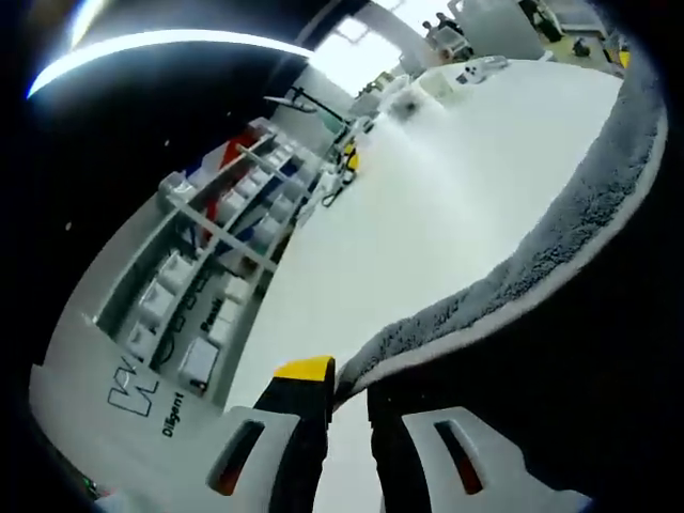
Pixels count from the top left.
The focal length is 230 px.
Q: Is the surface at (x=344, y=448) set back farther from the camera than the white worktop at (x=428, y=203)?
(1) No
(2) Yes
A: 1
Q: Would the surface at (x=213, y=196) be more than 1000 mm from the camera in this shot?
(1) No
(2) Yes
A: 2
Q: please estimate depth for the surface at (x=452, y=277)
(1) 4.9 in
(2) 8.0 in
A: 2
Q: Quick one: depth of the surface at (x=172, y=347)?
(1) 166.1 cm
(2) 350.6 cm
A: 1
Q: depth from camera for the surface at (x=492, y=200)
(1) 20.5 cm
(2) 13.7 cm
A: 1
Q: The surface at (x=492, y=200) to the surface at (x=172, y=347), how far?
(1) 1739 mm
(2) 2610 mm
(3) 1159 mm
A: 2
